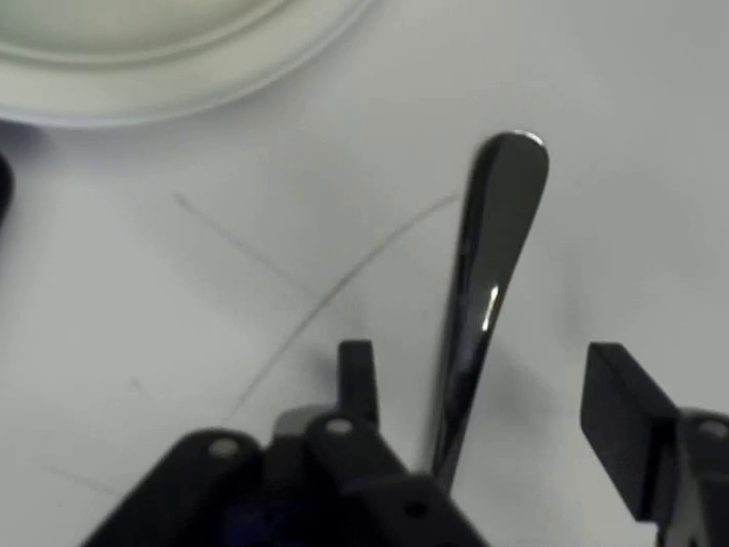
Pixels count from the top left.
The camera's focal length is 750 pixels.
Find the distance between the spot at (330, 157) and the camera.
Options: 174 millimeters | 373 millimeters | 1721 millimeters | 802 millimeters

174 millimeters

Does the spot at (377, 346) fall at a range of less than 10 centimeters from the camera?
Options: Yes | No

No

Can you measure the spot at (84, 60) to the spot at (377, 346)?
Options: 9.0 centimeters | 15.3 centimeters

9.0 centimeters

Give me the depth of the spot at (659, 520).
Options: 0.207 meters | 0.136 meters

0.136 meters

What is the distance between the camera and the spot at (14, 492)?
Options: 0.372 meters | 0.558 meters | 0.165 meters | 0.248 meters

0.165 meters

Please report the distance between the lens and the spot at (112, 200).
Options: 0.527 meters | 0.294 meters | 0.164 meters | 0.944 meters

0.164 meters

